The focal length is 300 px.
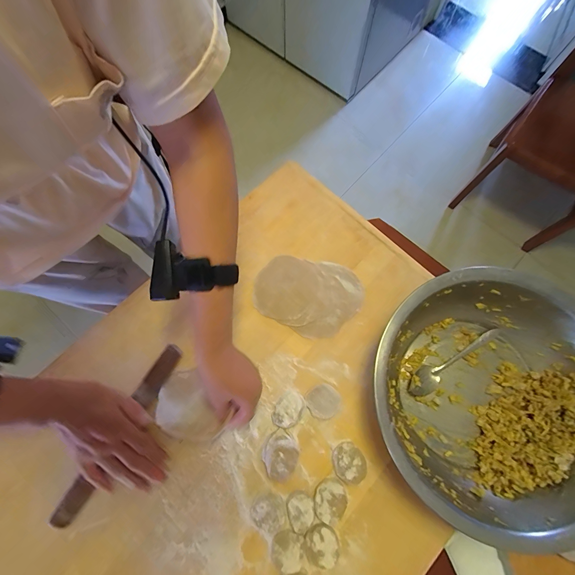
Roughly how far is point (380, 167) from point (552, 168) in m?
0.70

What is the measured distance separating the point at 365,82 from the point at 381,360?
129.3cm

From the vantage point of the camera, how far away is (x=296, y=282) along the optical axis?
1.554ft

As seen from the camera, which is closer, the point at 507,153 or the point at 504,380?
the point at 504,380

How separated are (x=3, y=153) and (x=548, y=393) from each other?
25.14 inches

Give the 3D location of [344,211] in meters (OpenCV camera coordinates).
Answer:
(0.097, -0.130, 0.515)

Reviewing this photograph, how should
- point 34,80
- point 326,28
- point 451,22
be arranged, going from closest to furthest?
point 34,80
point 326,28
point 451,22

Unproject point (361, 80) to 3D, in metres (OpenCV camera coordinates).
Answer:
(0.306, -0.852, 1.239)

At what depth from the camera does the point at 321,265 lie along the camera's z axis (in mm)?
486

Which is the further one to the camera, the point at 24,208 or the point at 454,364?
the point at 454,364

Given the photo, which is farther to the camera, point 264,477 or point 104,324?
point 104,324

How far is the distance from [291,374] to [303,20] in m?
1.45

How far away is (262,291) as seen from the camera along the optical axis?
1.552 ft

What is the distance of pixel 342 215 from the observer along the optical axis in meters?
0.52

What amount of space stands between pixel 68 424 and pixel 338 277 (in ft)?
1.33

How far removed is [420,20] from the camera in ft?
3.96

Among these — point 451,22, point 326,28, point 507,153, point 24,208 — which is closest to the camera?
point 24,208

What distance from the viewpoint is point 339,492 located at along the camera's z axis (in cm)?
39.3

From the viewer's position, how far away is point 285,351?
45.3 centimetres

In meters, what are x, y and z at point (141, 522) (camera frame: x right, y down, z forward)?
(-0.188, 0.302, 0.388)

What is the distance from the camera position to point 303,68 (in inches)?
53.67

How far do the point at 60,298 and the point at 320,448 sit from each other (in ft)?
1.86

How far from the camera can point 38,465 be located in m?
0.43
